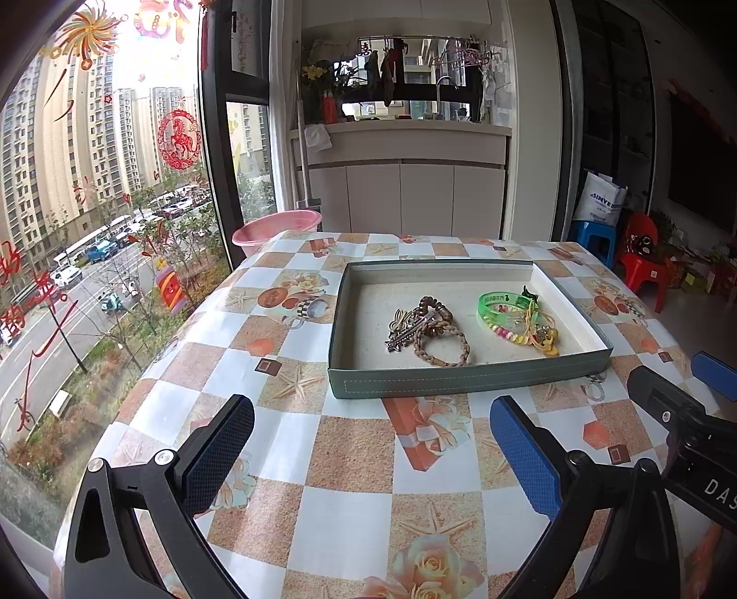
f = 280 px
nearer the camera, the table at (346,460) or the shallow grey-green rectangular tray at (465,379) ... table
how much farther the silver metal hairpin at (403,332) is than pixel (511,408) (cm) ... 19.8
pixel (143,226) depth from viewpoint (cm) ... 66.8
closer to viewer pixel (388,547) vs pixel (536,177) ... pixel (388,547)
pixel (545,223) depth (from camera) (cm) ... 127.0
nearer the camera, pixel (290,367) or pixel (347,123) ... pixel (290,367)
